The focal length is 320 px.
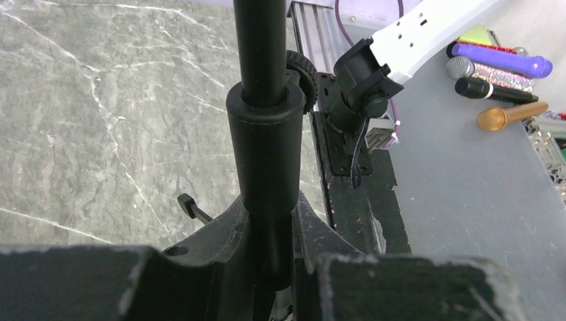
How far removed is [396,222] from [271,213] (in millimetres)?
426

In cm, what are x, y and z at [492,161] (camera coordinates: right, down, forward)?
(40.7, 0.2, 60.0)

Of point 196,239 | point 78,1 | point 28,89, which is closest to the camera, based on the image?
point 196,239

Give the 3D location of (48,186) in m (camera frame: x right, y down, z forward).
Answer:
(-0.273, 0.030, 0.373)

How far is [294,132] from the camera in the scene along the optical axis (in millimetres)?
78

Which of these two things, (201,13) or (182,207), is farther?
(201,13)

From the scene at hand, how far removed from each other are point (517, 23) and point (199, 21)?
2.725 feet

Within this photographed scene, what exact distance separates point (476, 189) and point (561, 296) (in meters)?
0.208

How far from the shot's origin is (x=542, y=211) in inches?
22.73

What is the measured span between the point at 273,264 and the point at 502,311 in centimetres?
8.6

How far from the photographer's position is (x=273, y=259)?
0.109 meters

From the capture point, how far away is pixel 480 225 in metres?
0.520

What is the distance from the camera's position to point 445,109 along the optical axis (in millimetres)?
629

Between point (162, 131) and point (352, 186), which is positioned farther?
point (352, 186)

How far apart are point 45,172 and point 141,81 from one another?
176mm

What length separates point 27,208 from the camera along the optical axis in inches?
14.04

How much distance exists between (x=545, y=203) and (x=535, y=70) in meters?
0.305

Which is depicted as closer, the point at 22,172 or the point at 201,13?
the point at 22,172

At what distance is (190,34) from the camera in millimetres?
539

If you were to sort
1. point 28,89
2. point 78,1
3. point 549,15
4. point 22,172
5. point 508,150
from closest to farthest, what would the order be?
point 22,172
point 28,89
point 78,1
point 508,150
point 549,15

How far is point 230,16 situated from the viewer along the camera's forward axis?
585 millimetres

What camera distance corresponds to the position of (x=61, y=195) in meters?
0.372

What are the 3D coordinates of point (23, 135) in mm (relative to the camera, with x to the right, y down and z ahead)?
(-317, -31, 390)
